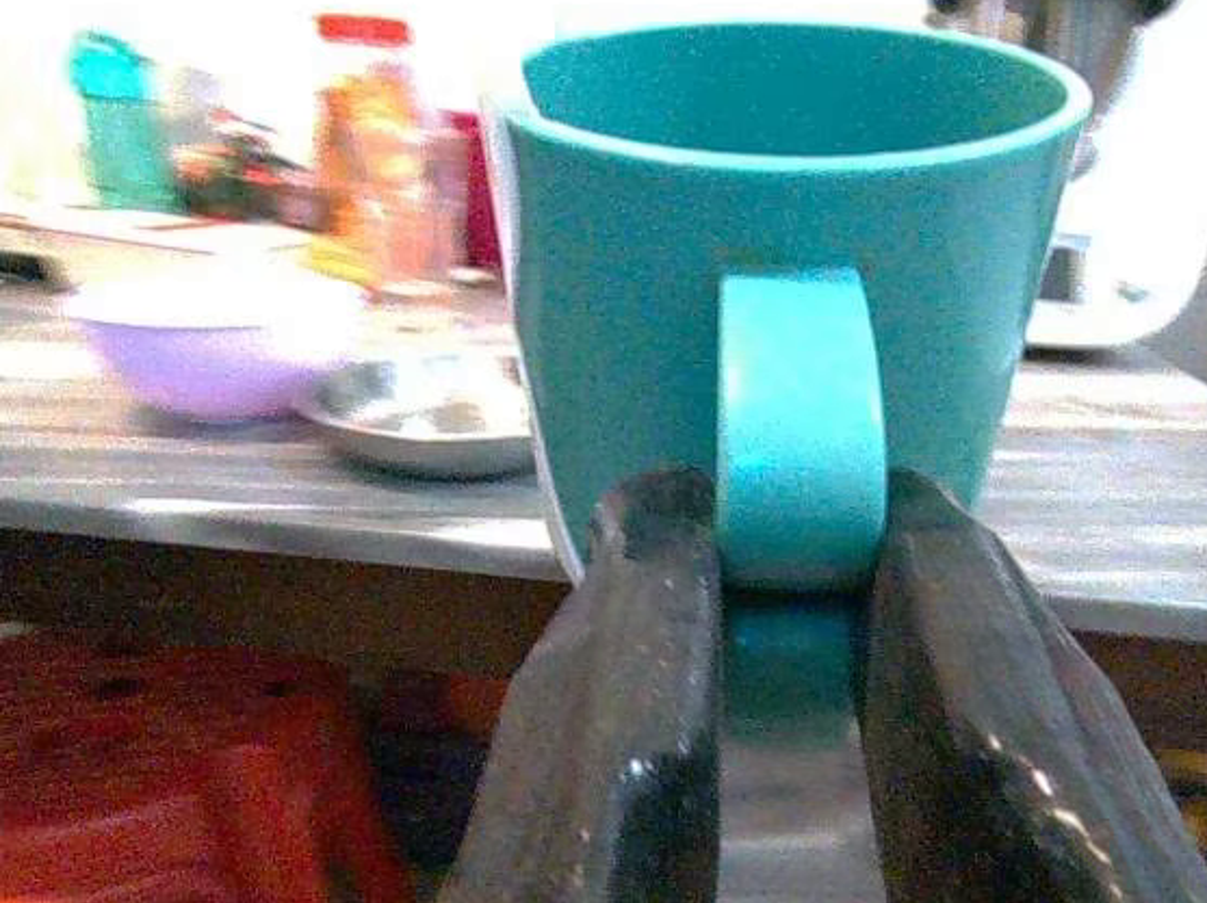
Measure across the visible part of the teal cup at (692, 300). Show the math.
Actual size ≈ 6.4 cm
Opposite edges: (509, 288), (1024, 322)
Apparent size = √((1024 − 509)² + (322 − 288)²) = 516 px
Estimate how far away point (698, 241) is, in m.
0.087
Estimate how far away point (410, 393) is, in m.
0.499
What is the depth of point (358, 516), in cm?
39.3
